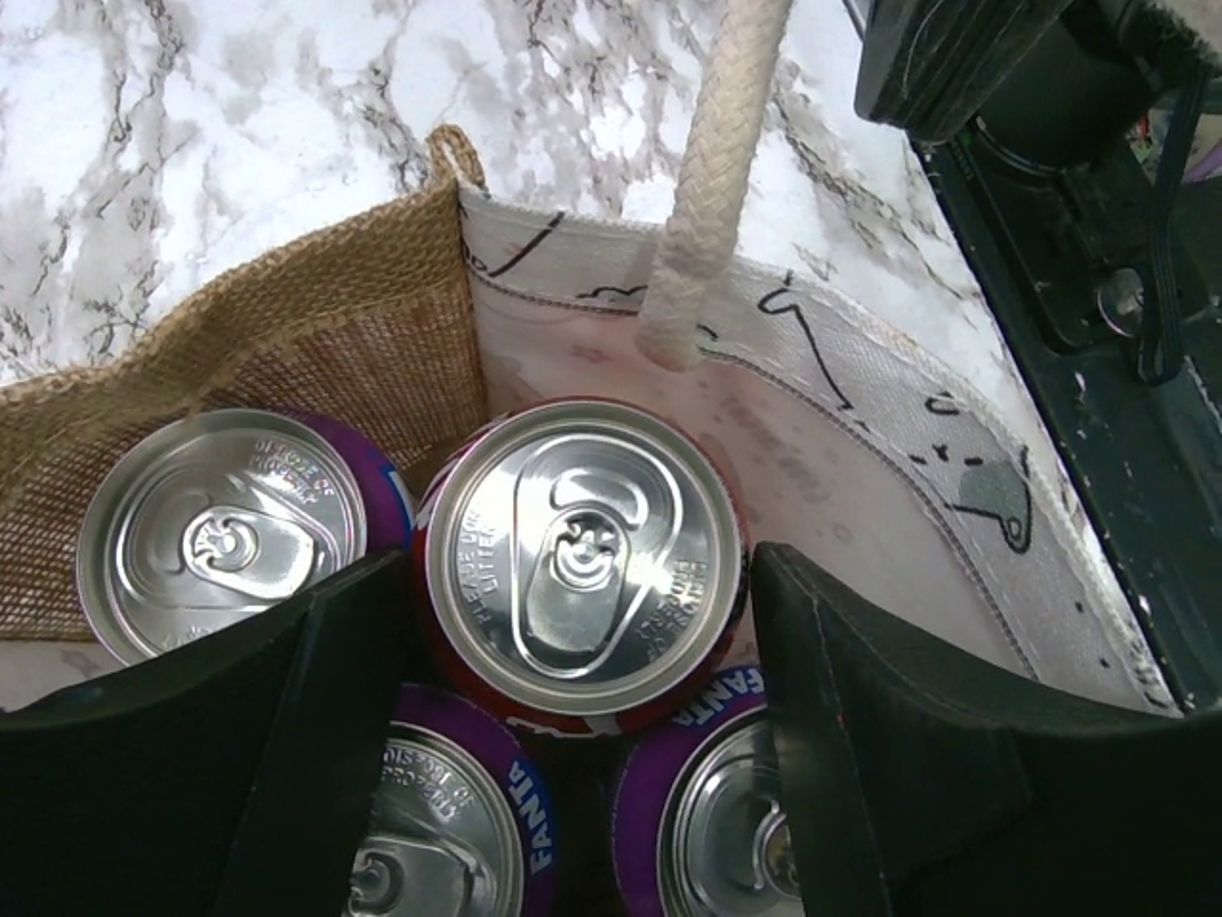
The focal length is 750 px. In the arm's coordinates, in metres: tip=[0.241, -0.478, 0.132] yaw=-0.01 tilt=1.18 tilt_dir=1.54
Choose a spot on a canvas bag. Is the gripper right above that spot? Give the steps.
Canvas bag: pixel (867, 459)
Going straight down, the gripper lands at: (581, 561)
Error right in the image ≈ 0.057 m
Error up in the image ≈ 0.019 m
Image right, in the arm's axes = (cos(yaw), sin(yaw)) = (cos(-0.01), sin(-0.01)) = (1.000, -0.010)
Image up, in the arm's axes = (-sin(yaw), cos(yaw)) = (0.010, 1.000)
Move = error right · image right + error up · image up = 0.057 · (1.000, -0.010) + 0.019 · (0.010, 1.000) = (0.057, 0.018) m
Goal = tip + move = (0.241, -0.478) + (0.057, 0.018) = (0.298, -0.460) m
Length of the move = √(0.057² + 0.018²) = 0.060 m
Lined up (within 0.02 m)? 0.060 ≥ 0.02, so no
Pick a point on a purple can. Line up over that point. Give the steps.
Purple can: pixel (701, 849)
Going straight down, the gripper lands at: (581, 561)
Error right in the image ≈ 0.022 m
Error up in the image ≈ -0.052 m
Image right, in the arm's axes = (cos(yaw), sin(yaw)) = (cos(-0.01), sin(-0.01)) = (1.000, -0.010)
Image up, in the arm's axes = (-sin(yaw), cos(yaw)) = (0.010, 1.000)
Move = error right · image right + error up · image up = 0.022 · (1.000, -0.010) + (-0.052) · (0.010, 1.000) = (0.021, -0.052) m
Goal = tip + move = (0.241, -0.478) + (0.021, -0.052) = (0.262, -0.530) m
Length of the move = √(0.021² + (-0.052)²) = 0.056 m
Lined up before moving (within 0.02 m)? 0.056 ≥ 0.02, so no
